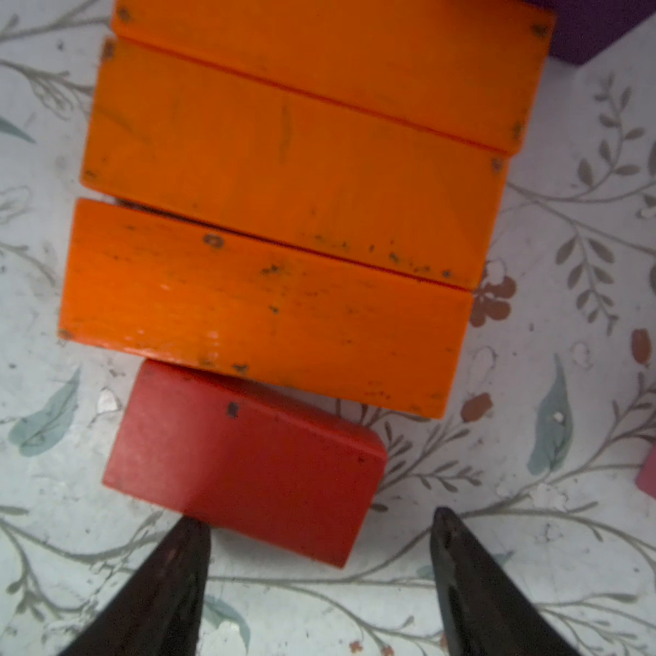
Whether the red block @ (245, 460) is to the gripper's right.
No.
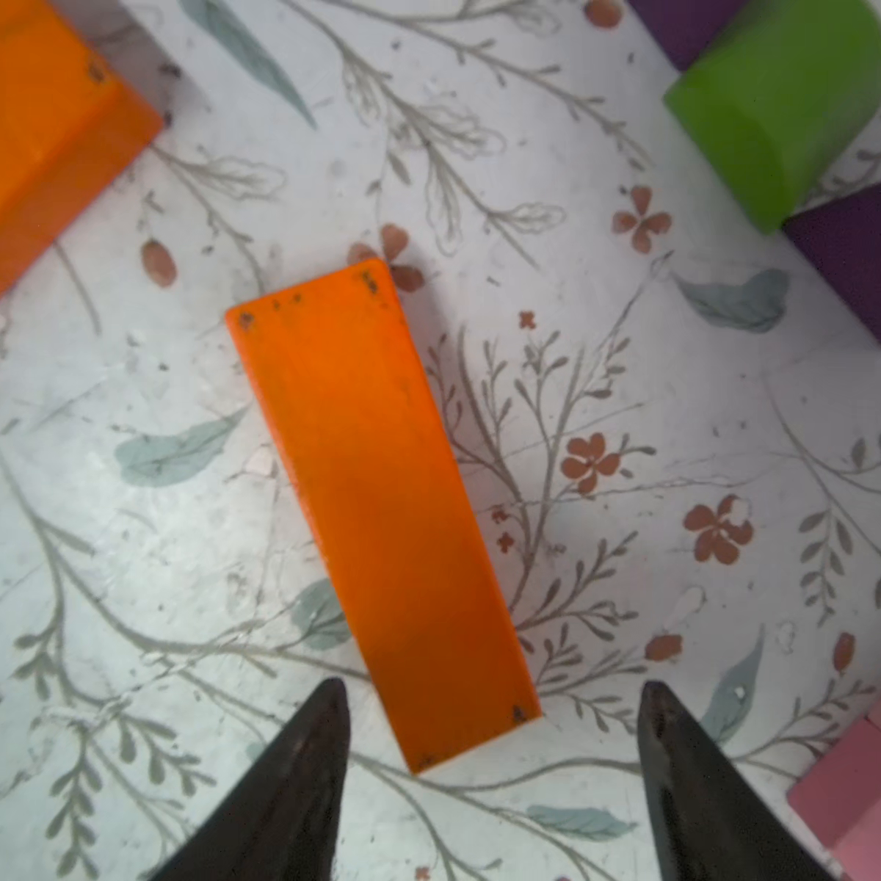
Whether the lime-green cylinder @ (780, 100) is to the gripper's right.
Yes.
